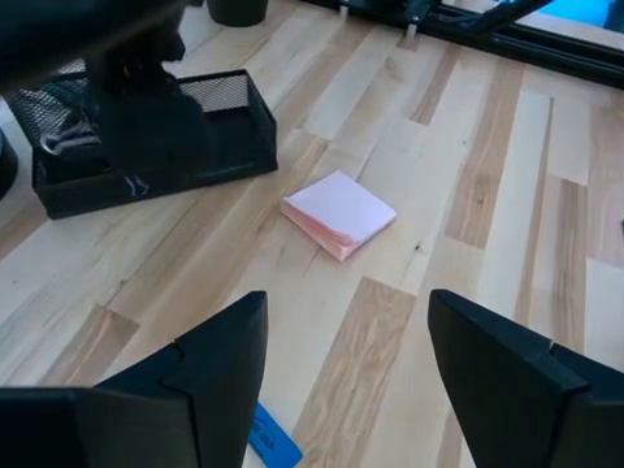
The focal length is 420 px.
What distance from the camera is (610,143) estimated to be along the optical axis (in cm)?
49.3

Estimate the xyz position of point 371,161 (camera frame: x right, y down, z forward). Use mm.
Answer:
(61, -75, 436)

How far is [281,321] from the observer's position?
1.036 feet

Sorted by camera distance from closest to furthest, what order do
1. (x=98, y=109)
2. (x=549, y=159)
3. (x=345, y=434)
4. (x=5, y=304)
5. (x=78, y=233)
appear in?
(x=98, y=109) → (x=345, y=434) → (x=5, y=304) → (x=78, y=233) → (x=549, y=159)

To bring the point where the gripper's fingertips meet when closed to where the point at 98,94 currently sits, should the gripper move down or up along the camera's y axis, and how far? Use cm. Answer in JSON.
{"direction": "up", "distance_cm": 10.5}

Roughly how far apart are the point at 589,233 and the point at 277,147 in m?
0.32

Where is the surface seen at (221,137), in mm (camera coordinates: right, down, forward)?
(-93, -100, 435)

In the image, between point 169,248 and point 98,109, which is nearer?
point 98,109

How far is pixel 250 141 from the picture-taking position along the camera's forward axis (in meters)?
0.43

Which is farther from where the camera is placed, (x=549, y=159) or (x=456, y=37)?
(x=456, y=37)

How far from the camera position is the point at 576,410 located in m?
0.06

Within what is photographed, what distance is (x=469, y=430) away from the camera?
0.277 ft

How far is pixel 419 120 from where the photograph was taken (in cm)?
48.8

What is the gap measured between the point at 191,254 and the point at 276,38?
0.37 metres

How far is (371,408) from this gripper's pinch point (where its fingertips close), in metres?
0.20

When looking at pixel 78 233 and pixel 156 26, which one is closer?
pixel 156 26

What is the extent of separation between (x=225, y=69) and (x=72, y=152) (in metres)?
0.22

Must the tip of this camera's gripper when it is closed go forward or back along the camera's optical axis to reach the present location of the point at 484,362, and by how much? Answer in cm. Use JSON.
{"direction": "back", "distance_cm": 3.1}

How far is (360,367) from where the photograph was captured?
0.30 metres

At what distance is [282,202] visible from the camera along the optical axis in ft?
1.23

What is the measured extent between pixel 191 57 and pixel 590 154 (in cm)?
49.3

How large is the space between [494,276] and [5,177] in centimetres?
43.5

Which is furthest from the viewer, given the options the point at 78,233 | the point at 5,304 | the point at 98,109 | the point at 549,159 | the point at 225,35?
the point at 225,35

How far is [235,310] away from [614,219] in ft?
1.48

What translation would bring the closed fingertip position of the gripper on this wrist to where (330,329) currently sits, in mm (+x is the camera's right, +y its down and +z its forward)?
(4, 51, 206)

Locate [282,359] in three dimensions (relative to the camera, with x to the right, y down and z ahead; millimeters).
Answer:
(-21, 89, 298)

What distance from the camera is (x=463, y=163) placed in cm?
44.7
